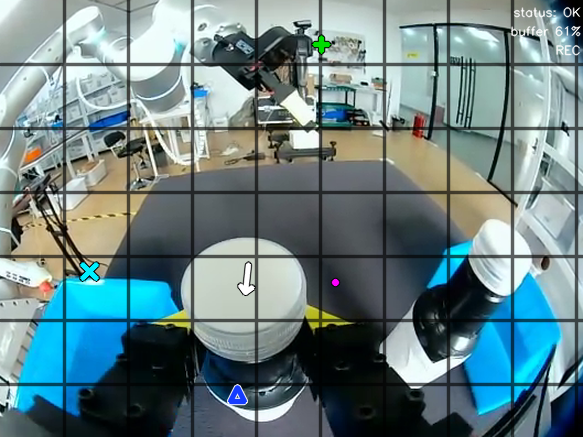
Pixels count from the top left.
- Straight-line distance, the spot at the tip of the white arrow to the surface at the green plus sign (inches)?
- 184.8in
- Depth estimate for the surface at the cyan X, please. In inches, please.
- 40.3in
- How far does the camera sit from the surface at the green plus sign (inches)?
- 134.2in
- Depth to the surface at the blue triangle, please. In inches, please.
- 3.2in
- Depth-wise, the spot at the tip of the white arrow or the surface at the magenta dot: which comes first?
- the spot at the tip of the white arrow
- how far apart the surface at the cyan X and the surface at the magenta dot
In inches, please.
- 59.5in
